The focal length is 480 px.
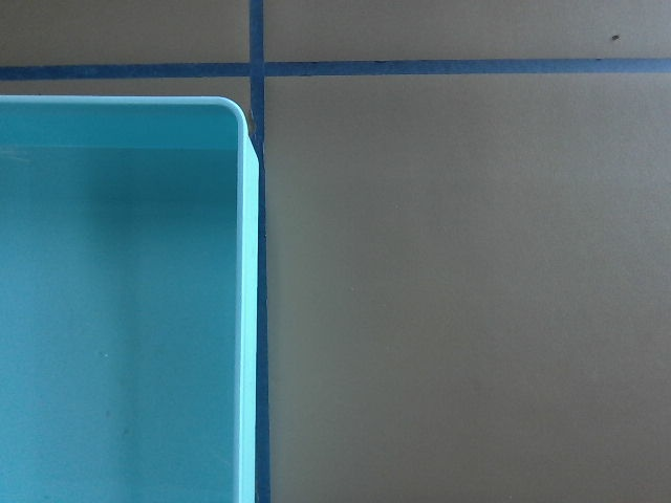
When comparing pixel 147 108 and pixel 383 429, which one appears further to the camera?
pixel 383 429

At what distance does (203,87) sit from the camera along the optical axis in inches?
13.94

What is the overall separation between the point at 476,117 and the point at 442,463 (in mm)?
260

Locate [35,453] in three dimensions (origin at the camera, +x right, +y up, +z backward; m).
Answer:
(-0.226, -0.153, -0.362)

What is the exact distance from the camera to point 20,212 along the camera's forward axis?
1.164ft

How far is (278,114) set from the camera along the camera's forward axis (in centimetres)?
35.5

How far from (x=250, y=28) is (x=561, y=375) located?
346 mm

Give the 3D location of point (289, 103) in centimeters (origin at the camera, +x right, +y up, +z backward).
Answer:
(-3.4, 10.8, -35.5)

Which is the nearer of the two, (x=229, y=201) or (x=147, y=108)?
(x=147, y=108)

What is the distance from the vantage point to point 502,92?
35.6cm

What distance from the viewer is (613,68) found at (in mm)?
356

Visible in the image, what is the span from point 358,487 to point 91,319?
23.6 centimetres

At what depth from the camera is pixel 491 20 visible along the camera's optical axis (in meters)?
0.353

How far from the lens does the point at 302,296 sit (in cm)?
36.1

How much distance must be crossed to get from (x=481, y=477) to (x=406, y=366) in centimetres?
10.3

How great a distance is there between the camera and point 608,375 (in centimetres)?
36.5

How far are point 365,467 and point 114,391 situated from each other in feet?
0.643

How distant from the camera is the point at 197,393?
361mm

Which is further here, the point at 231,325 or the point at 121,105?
the point at 231,325

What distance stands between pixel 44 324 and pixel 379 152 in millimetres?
278

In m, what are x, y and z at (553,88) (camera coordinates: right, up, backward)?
(0.159, 0.119, -0.356)
